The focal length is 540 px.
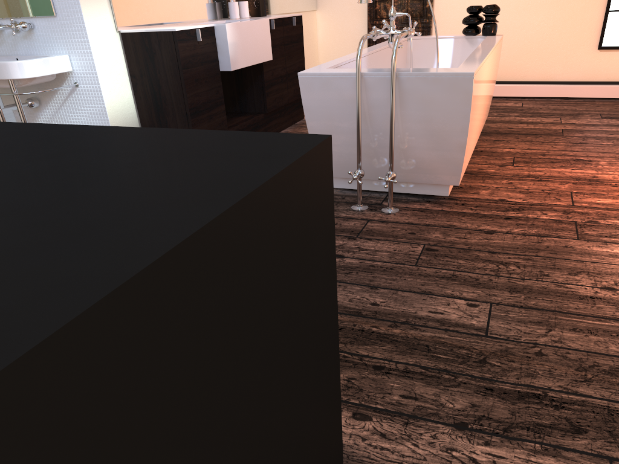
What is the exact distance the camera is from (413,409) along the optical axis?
4.60 feet

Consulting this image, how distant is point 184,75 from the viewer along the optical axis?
303 centimetres

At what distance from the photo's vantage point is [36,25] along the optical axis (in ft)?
9.55

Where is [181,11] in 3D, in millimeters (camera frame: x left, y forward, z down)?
(845, 3538, -1597)

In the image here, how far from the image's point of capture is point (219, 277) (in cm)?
57

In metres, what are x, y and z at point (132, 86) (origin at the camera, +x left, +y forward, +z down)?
(1.05, 3.18, -0.99)

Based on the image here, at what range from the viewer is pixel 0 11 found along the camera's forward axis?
293 cm

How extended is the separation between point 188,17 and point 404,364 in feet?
9.87

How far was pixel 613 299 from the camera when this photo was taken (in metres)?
1.82

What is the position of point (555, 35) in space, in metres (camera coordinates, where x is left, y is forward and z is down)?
(-2.32, 5.05, -2.05)

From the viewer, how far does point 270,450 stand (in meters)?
0.79

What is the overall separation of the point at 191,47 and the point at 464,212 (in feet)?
5.88

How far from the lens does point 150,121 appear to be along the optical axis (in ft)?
10.6

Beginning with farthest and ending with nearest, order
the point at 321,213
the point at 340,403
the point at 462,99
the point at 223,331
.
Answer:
the point at 462,99 > the point at 340,403 > the point at 321,213 > the point at 223,331

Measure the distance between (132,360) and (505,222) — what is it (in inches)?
90.1

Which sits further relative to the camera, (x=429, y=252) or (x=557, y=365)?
(x=429, y=252)

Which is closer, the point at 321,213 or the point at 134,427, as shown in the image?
the point at 134,427

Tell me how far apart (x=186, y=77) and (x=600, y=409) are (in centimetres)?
262

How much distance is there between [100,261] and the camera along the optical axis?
46 centimetres

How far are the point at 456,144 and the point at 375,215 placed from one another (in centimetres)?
50

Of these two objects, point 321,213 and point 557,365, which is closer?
point 321,213

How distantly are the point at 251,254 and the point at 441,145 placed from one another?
208 centimetres

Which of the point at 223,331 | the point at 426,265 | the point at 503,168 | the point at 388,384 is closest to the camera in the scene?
the point at 223,331
